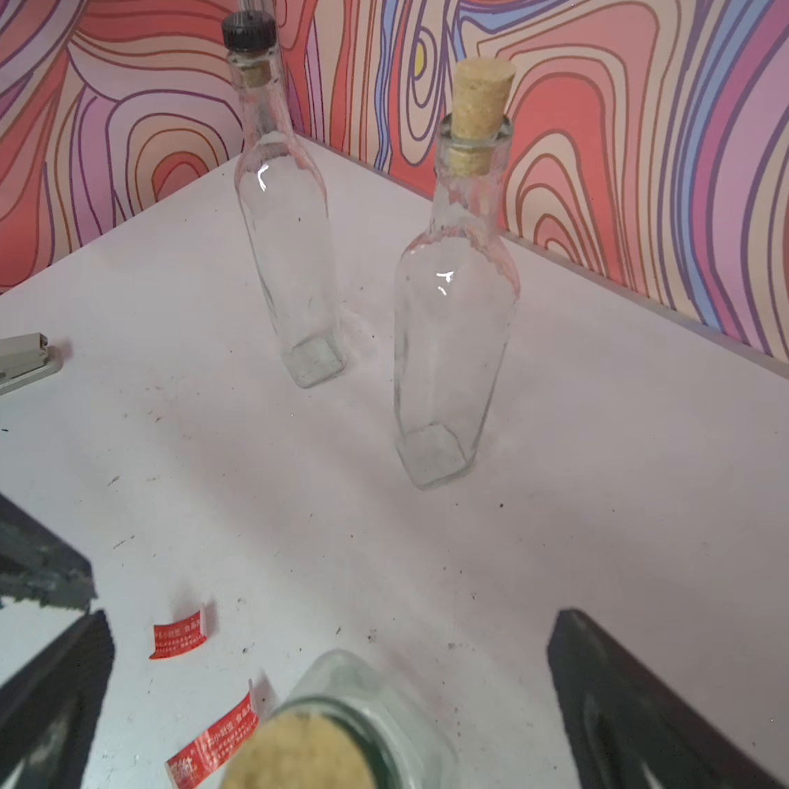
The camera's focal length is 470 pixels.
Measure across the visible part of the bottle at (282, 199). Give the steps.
Real size: about 27.6 cm
Opposite edges: (233, 13), (330, 377)
Size in the image = sqrt((330 - 233)^2 + (377 - 13)^2) = 377 px
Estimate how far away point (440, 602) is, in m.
0.330
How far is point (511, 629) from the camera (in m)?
0.317
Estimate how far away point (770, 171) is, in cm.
37.2
